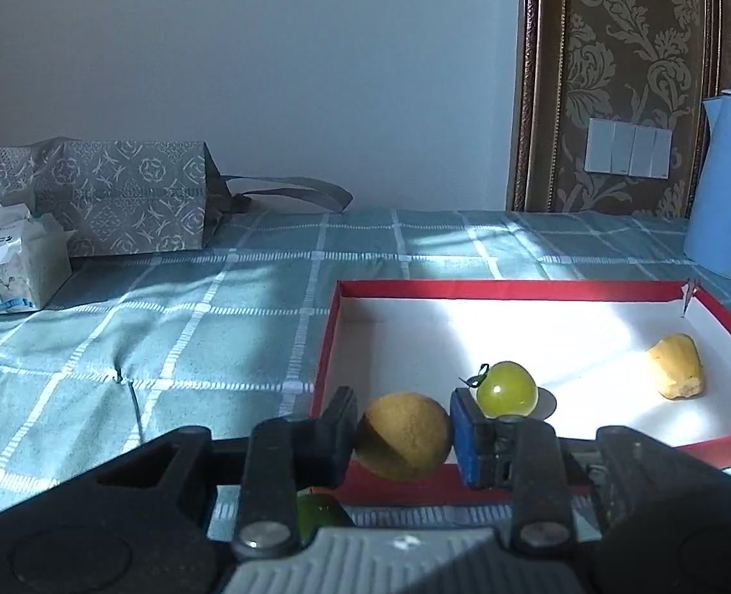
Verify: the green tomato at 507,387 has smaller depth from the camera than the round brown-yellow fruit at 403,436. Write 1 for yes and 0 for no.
0

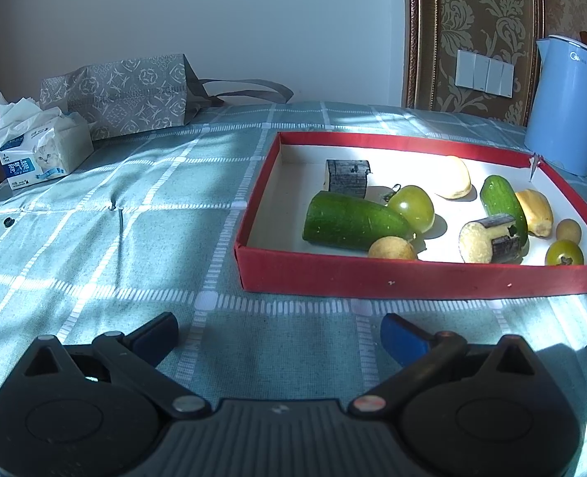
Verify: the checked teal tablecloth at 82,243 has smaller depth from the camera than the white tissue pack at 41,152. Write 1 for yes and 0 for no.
1

